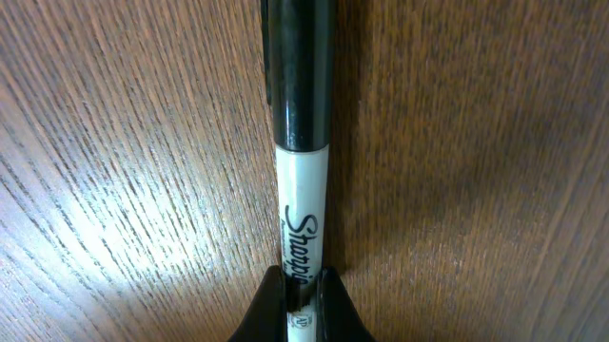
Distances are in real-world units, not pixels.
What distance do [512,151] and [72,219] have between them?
130 mm

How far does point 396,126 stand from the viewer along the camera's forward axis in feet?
0.255

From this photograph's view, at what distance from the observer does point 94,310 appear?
0.114 meters

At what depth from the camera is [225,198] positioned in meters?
0.091

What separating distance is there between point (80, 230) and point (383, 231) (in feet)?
0.311

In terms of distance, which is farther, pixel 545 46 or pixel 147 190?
pixel 147 190

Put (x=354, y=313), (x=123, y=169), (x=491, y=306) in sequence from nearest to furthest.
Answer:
(x=354, y=313)
(x=123, y=169)
(x=491, y=306)

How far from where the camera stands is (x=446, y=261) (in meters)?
0.102

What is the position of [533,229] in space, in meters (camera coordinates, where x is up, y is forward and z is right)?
(-0.018, 0.096, 0.072)

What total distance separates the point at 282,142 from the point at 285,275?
4.0 cm

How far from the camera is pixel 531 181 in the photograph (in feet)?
0.287

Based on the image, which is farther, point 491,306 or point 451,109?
point 491,306

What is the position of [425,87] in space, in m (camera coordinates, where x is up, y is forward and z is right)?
(0.020, 0.073, 0.029)

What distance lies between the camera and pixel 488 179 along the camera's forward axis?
86 millimetres

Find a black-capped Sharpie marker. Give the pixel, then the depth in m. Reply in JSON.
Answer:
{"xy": [304, 142], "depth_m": 0.067}

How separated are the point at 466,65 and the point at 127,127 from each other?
0.282 ft

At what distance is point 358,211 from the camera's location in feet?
0.295

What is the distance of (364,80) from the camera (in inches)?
2.84
